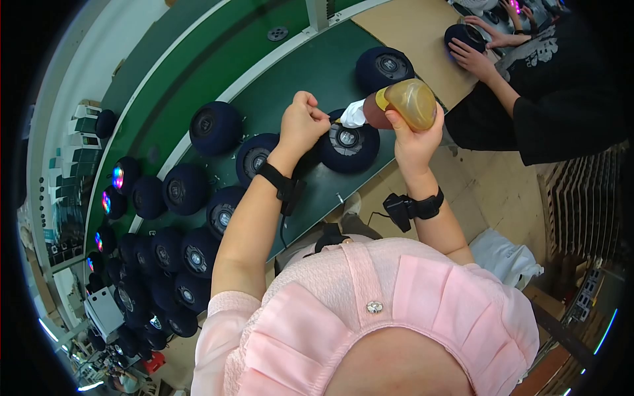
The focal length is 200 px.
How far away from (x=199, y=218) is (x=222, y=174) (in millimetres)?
145

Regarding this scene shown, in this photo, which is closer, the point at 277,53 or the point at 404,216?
the point at 404,216

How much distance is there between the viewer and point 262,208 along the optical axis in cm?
28.4

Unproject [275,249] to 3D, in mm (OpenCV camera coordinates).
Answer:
(-127, 124, 485)

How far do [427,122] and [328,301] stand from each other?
0.761 feet

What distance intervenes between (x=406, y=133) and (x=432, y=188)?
0.342 feet

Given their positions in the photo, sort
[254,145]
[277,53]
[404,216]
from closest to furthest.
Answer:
[404,216] < [254,145] < [277,53]

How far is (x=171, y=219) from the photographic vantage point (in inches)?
19.71

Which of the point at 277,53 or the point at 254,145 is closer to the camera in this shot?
the point at 254,145

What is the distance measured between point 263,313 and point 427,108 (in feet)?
0.932

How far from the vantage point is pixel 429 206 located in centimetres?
29.2

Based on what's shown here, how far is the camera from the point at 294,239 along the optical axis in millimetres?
486

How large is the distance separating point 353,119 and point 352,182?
0.191 m

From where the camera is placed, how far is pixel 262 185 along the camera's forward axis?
290 mm

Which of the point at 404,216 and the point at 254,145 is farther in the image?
the point at 254,145

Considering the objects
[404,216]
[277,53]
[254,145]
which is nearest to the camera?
[404,216]

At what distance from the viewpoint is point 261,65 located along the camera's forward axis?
0.437 meters

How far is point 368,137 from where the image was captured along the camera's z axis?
39.1cm

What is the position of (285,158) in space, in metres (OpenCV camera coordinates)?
(-0.062, -0.063, 0.299)

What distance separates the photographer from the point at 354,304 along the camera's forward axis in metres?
0.179

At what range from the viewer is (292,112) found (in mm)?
304

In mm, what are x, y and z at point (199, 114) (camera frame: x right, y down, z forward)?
(-297, -200, 375)

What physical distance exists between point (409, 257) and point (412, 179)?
13.2 cm
